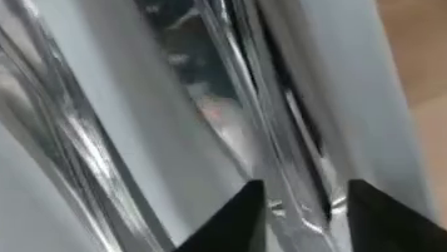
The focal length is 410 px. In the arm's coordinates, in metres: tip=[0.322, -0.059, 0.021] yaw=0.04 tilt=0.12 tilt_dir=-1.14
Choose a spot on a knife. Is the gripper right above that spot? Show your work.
Knife: at (287, 166)
Where the gripper would land: (291, 148)
Error right in the image ≈ -0.001 m
Error up in the image ≈ -0.007 m
Image right, in the arm's axes = (cos(yaw), sin(yaw)) = (cos(0.04), sin(0.04)) = (0.999, 0.040)
Image up, in the arm's axes = (-sin(yaw), cos(yaw)) = (-0.040, 0.999)
Move = error right × image right + error up × image up = -0.001 × (0.999, 0.040) + (-0.007) × (-0.040, 0.999) = (-0.001, -0.007) m
Goal = tip + move = (0.322, -0.059) + (-0.001, -0.007) = (0.321, -0.066) m
Distance to move = √((-0.001)² + (-0.007)²) = 0.007 m
Lined up (within 0.02 m)? 0.007 < 0.02, so yes
